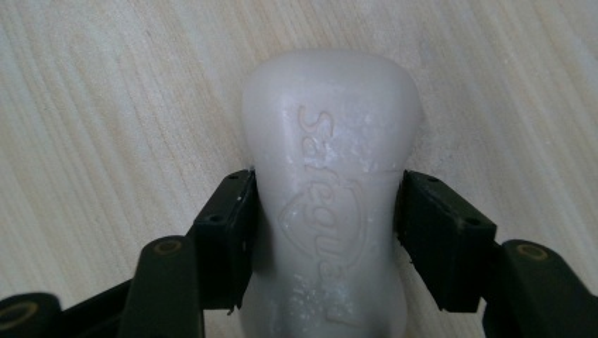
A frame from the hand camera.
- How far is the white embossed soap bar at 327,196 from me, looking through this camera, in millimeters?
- ~70 millimeters
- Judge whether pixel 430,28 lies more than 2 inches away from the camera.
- yes
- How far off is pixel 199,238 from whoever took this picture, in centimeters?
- ~6.4 centimeters
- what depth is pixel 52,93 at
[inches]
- ~4.2 inches
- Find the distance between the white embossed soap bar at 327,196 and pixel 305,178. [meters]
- ~0.007 meters
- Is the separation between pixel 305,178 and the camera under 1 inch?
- no
